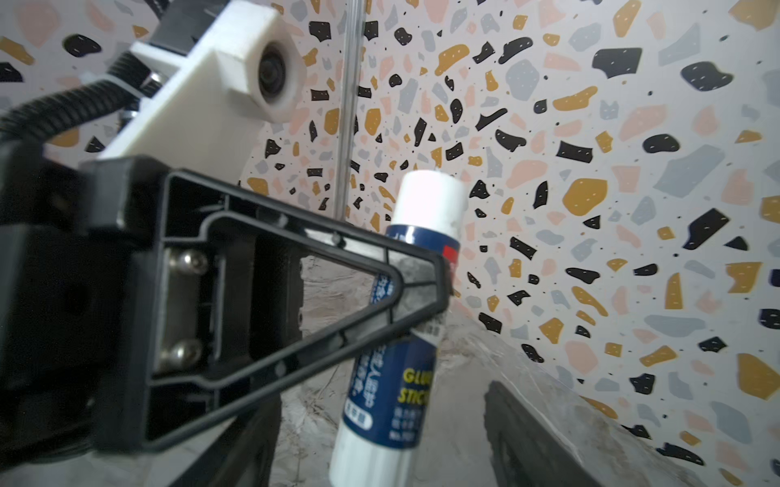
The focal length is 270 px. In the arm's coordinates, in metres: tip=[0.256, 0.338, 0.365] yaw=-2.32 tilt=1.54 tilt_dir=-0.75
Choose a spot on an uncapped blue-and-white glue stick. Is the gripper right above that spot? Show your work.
Uncapped blue-and-white glue stick: pixel (392, 380)
Going straight down, the gripper lands at: (381, 397)
Offset right in the image ~ 0.000 m
Offset up in the image ~ -0.010 m (measured in the arm's xy plane; from this camera angle, the point appears above the landing spot)
Image right, in the arm's axes = (cos(yaw), sin(yaw)) = (cos(-2.32), sin(-2.32)) = (-0.681, -0.732)
Image up, in the arm's axes = (-sin(yaw), cos(yaw)) = (0.732, -0.681)
Move = offset right * image right + offset up * image up = 0.000 * (-0.681, -0.732) + (-0.010) * (0.732, -0.681) = (-0.007, 0.007) m
Target = tip + move = (0.256, 0.338) + (-0.007, 0.007) = (0.249, 0.345) m
Length of the move = sqrt((-0.007)**2 + 0.007**2) = 0.010 m
Lined up (within 0.02 m)? 0.010 < 0.02, so yes
